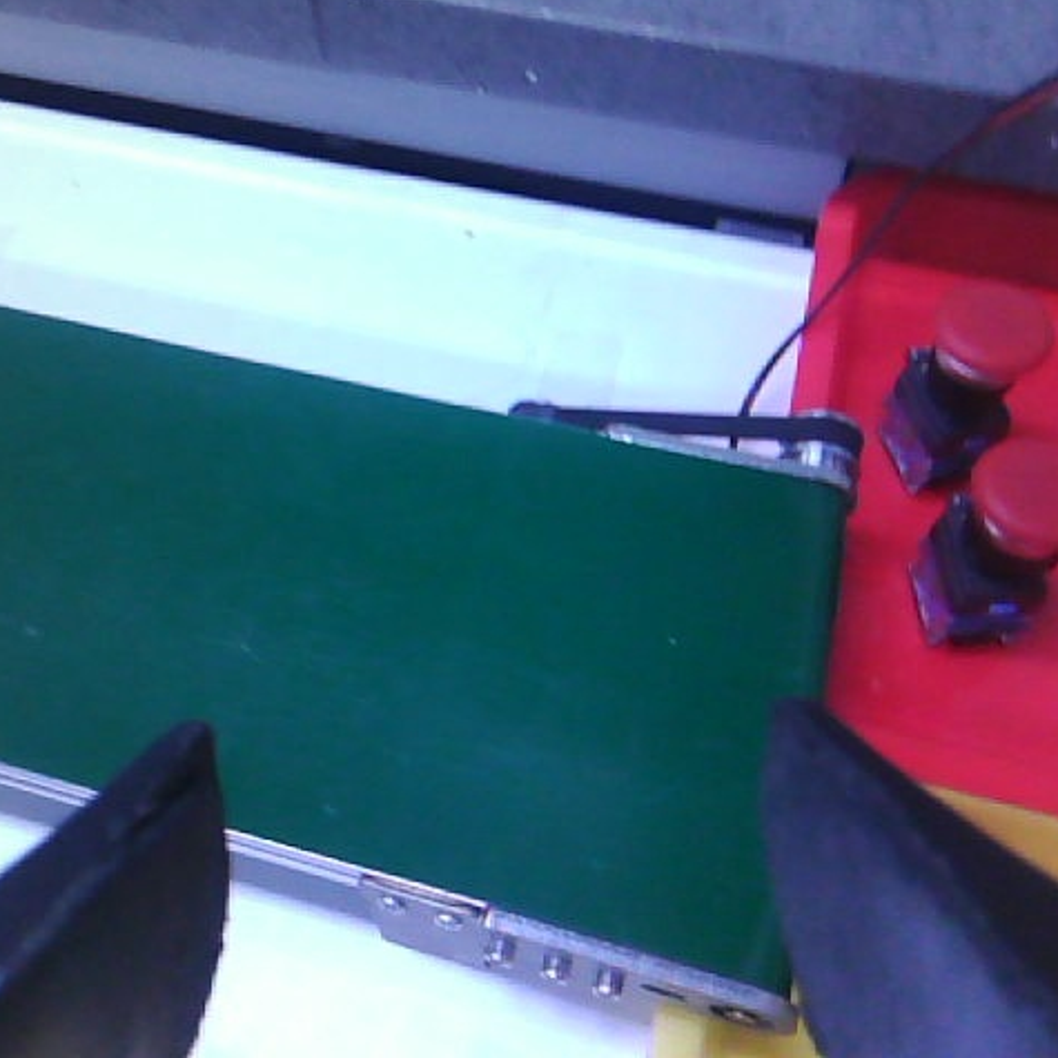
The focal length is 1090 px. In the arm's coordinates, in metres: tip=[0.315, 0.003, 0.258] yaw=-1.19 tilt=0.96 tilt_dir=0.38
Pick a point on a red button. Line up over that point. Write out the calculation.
Red button: pixel (1036, 491)
Where the gripper would land: (511, 1052)
Offset right in the image: about 0.162 m
Offset up in the image: about 0.147 m
Image right, in the arm's axes = (cos(yaw), sin(yaw)) = (cos(-1.19), sin(-1.19)) = (0.372, -0.928)
Image up, in the arm's axes = (-sin(yaw), cos(yaw)) = (0.928, 0.372)
Move = offset right * image right + offset up * image up = 0.162 * (0.372, -0.928) + 0.147 * (0.928, 0.372) = (0.197, -0.096) m
New position = tip + move = (0.315, 0.003) + (0.197, -0.096) = (0.512, -0.093) m
Distance to move = sqrt(0.197^2 + (-0.096)^2) = 0.219 m
Already lined up (within 0.02 m)? 0.219 >= 0.02, so no
